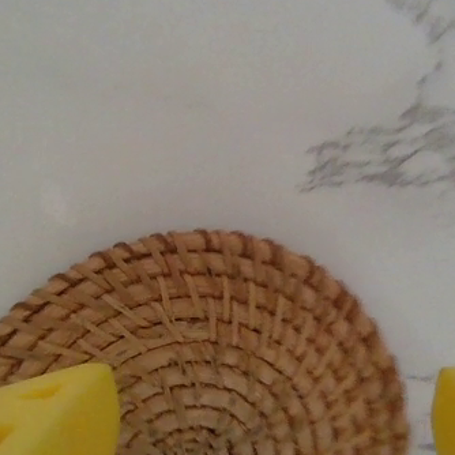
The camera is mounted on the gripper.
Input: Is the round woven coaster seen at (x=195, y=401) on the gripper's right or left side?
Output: It's left for the round woven coaster seen at (x=195, y=401).
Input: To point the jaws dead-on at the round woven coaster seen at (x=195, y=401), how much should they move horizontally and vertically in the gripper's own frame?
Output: The alignment correction needed for the round woven coaster seen at (x=195, y=401) in gripper coordinates is 1.8 centimeters to the left and 2.1 centimeters down.
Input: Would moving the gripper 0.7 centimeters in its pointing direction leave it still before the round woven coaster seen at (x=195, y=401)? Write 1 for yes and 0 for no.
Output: 1
